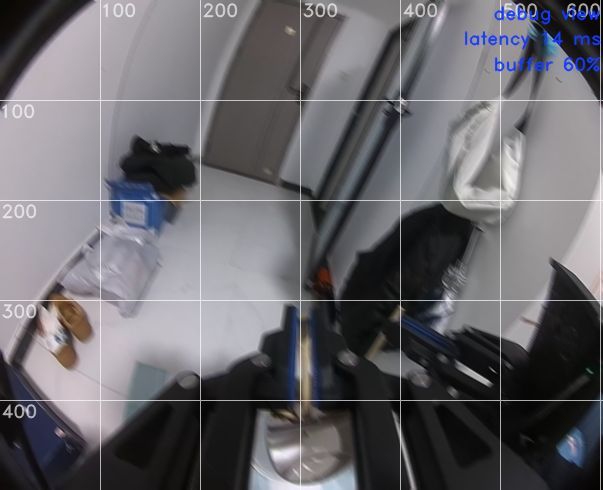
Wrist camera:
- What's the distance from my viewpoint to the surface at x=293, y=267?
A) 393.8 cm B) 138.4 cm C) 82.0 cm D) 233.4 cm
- B) 138.4 cm
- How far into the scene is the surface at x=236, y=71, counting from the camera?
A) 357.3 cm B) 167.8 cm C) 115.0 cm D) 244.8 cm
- B) 167.8 cm
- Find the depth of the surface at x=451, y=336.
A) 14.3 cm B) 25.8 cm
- A) 14.3 cm
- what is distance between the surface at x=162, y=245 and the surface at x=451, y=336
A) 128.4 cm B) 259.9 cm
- A) 128.4 cm
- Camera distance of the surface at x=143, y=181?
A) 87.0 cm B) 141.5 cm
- A) 87.0 cm
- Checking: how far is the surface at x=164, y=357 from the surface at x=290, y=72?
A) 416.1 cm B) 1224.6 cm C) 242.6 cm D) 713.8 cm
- C) 242.6 cm
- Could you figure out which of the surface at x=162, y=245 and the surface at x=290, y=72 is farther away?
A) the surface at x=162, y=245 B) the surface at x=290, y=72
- B) the surface at x=290, y=72
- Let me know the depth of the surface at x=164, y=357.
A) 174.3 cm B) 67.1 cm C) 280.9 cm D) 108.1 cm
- B) 67.1 cm
